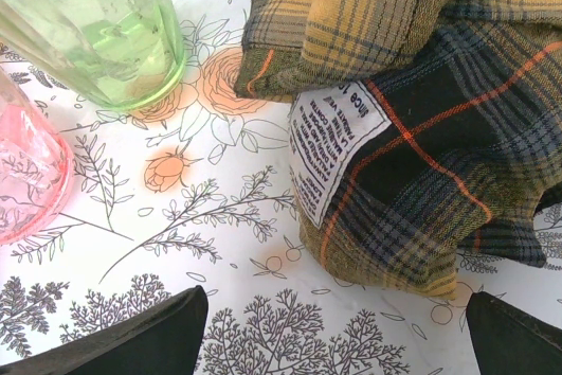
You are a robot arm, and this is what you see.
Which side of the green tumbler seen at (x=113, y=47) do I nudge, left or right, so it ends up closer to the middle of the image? left
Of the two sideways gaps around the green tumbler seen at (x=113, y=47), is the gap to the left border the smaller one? yes
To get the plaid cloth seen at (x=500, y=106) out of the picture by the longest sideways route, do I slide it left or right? left
